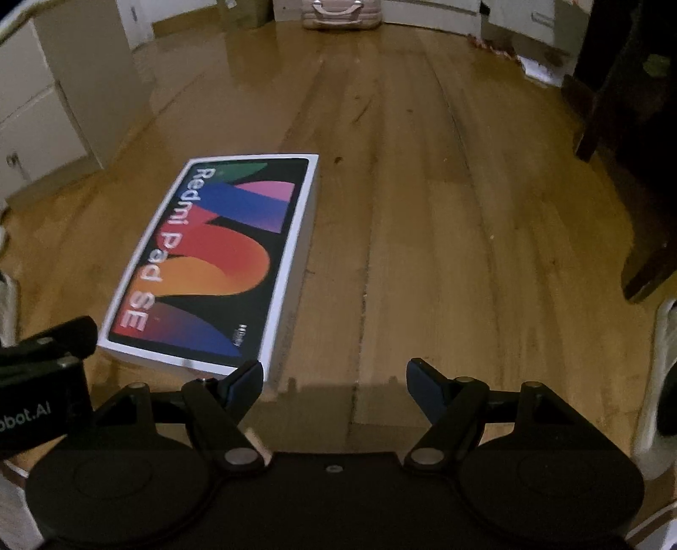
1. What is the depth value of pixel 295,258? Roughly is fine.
29 cm
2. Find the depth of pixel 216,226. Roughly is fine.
30 cm
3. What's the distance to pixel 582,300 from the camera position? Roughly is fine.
29 cm
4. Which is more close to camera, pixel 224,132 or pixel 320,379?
Pixel 320,379
